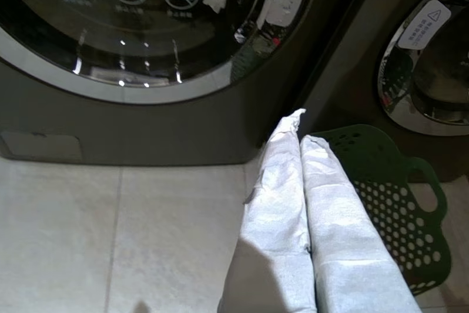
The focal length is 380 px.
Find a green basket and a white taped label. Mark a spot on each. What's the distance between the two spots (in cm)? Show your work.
Green basket: pixel (377, 166), depth: about 93.6 cm
White taped label: pixel (434, 15), depth: about 62.2 cm
Difference across the image: about 24.9 cm
Depth difference = 93.6 - 62.2 = 31.4 cm
Distance = sqrt(difference across the image^2 + depth difference^2) = sqrt(24.9^2 + 31.4^2) = 40.1 cm
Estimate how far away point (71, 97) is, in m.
0.73
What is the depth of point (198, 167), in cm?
106.2
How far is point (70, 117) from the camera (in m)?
0.79
